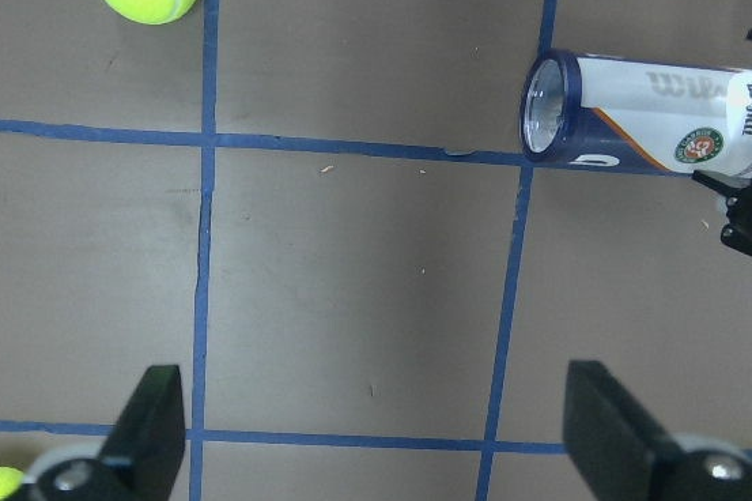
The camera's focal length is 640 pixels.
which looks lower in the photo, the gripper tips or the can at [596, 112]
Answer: the gripper tips
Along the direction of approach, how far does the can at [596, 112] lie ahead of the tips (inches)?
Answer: 10.2
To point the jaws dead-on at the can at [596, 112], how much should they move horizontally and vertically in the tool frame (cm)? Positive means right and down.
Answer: (15.1, -5.5)
